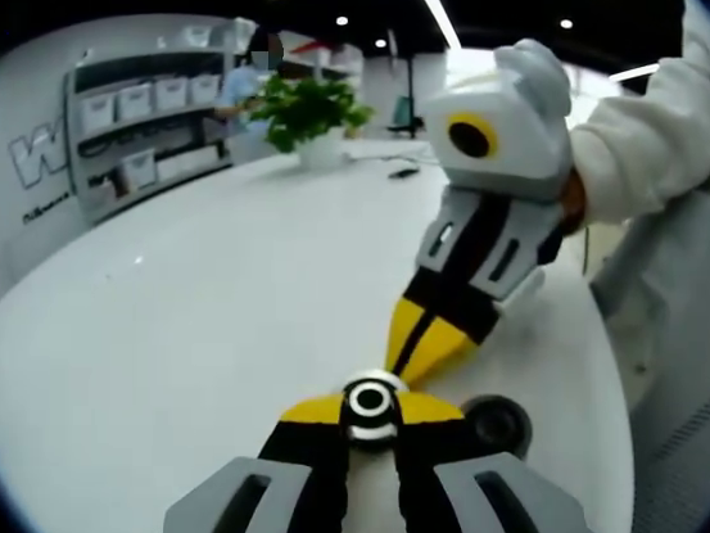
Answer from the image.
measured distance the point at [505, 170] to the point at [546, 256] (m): 0.050
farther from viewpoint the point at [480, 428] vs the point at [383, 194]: point at [383, 194]
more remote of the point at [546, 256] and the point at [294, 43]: point at [294, 43]
